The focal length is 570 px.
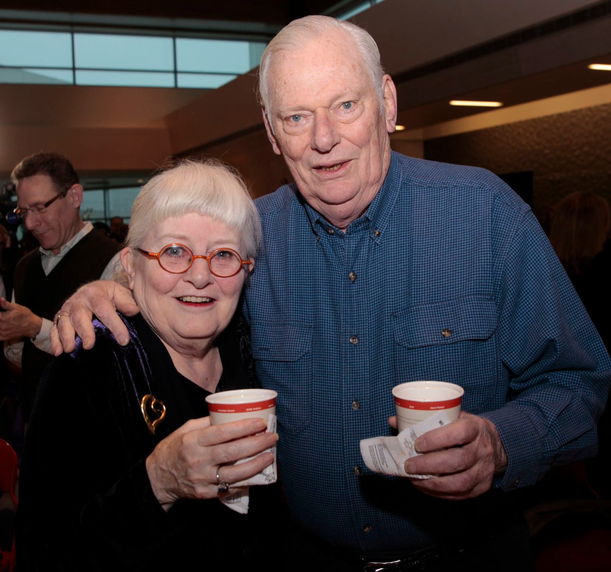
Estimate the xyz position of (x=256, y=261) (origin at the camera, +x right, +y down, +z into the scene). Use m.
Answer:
(-0.17, -0.08, 1.98)

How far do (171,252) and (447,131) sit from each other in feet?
29.0

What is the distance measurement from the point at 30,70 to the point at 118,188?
13.1 ft

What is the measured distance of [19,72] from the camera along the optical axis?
41.9 feet

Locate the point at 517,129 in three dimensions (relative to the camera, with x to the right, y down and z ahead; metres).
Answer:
(3.03, -2.24, 8.20)

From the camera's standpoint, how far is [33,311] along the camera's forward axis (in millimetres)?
3871

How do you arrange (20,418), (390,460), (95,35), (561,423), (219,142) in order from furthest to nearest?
(95,35), (219,142), (20,418), (561,423), (390,460)

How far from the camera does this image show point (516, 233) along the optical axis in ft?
5.44

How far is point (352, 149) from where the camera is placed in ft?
5.66

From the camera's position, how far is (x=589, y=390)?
1.64 meters

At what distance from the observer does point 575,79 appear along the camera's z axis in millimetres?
5684

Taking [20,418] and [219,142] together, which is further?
[219,142]

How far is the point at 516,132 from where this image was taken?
324 inches

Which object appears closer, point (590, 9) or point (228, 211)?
point (228, 211)

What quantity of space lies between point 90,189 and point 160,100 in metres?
2.59

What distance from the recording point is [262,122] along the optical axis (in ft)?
30.3

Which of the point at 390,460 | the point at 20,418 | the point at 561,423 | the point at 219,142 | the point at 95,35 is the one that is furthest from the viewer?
the point at 95,35

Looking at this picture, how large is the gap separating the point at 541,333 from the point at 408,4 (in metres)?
5.49

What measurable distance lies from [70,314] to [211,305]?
1.29 feet

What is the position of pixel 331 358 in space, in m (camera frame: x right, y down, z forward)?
(0.08, 0.22, 1.76)

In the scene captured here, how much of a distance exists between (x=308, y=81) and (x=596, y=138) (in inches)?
258

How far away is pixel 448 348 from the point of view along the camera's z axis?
1680 millimetres

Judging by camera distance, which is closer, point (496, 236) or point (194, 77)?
point (496, 236)
